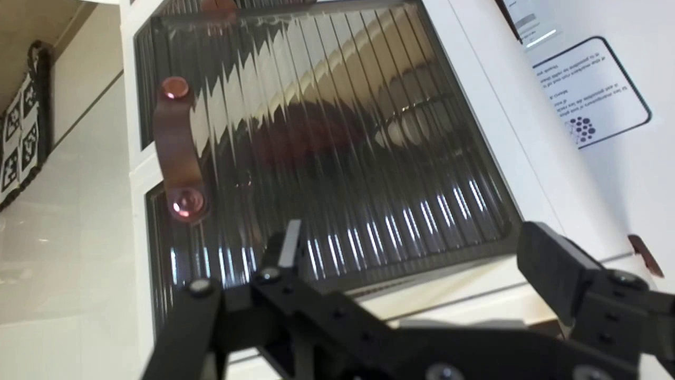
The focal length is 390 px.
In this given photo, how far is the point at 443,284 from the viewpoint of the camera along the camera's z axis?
0.781 feet

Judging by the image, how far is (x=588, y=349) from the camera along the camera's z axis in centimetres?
7.9

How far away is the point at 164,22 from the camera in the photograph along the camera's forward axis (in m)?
0.530

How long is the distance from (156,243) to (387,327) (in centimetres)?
43.1

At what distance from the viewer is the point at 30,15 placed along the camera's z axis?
5.383 ft

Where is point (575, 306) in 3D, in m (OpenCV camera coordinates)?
(0.078, 0.038, 0.126)

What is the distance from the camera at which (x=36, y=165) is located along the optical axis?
161.6 centimetres

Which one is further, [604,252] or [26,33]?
[26,33]

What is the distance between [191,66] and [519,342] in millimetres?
478

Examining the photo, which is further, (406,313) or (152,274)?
(152,274)

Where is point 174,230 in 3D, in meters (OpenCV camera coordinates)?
(-0.184, 0.046, 0.439)

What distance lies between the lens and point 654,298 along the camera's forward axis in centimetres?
11.3

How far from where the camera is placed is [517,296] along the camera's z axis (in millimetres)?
213

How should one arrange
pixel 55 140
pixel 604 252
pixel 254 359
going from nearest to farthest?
pixel 604 252
pixel 254 359
pixel 55 140

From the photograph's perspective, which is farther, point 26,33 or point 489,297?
point 26,33

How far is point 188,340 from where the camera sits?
0.089m

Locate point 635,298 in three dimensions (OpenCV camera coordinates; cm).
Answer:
(8.1, 3.0, 10.6)

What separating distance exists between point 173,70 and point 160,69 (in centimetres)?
3.8

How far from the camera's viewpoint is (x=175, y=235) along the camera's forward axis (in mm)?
436

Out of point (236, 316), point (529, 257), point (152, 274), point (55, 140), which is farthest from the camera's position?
point (55, 140)

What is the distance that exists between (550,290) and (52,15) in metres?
2.132

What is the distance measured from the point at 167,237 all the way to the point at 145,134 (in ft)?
0.502

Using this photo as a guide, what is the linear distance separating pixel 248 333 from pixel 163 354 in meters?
0.031
